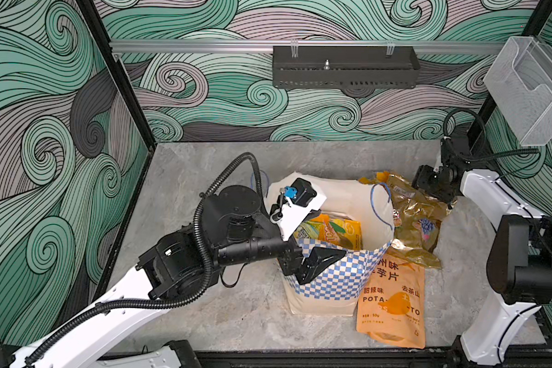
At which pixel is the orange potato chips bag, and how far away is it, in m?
(394, 285), 0.866 m
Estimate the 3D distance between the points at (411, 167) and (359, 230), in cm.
37.5
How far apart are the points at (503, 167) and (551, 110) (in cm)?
36.9
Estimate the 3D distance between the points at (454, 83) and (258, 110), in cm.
66.9
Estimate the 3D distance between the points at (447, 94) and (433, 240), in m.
0.525
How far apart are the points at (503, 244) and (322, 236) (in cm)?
45.1
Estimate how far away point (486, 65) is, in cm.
105.5
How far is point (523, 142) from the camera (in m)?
0.852
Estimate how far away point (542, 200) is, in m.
0.930
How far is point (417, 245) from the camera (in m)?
0.902
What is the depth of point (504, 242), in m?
0.518
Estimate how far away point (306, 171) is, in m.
1.166
